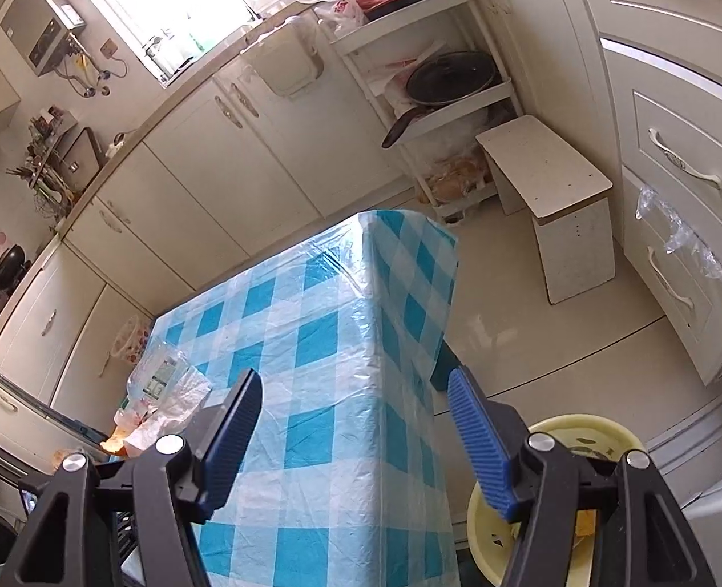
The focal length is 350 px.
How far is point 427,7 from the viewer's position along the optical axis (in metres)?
0.585

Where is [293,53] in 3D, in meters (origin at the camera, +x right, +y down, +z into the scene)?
(-0.174, -0.626, 0.750)

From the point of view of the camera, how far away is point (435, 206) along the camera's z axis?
0.983 metres

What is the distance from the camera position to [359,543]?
8.12 inches

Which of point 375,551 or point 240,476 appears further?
point 240,476

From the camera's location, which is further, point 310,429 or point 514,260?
point 514,260

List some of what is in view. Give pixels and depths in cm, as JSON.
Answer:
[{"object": "pan", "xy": [447, 76], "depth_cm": 79.8}, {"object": "yellow trash bowl", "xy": [584, 435], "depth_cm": 34.5}, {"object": "white stool", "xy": [556, 206], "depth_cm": 52.3}]

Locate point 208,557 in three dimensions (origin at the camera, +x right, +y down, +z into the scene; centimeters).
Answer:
(-14.9, 26.2, 25.0)

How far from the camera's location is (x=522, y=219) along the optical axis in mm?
888

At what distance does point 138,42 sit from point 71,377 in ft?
5.254

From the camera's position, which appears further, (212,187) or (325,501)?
(212,187)

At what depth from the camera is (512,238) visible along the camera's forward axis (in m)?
0.870

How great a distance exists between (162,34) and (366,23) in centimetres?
122.9

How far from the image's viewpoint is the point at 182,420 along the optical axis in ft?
1.306

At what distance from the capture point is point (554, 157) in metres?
0.594

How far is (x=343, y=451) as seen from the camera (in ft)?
0.875

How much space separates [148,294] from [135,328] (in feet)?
1.124

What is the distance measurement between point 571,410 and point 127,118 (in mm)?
2109
